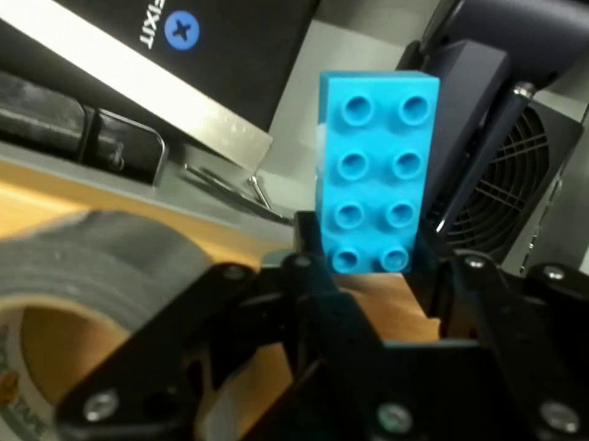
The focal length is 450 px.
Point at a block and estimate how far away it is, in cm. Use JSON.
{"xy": [376, 105], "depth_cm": 13.7}
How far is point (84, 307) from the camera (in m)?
0.13
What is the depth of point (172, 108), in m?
0.29
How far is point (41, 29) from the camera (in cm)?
28.7
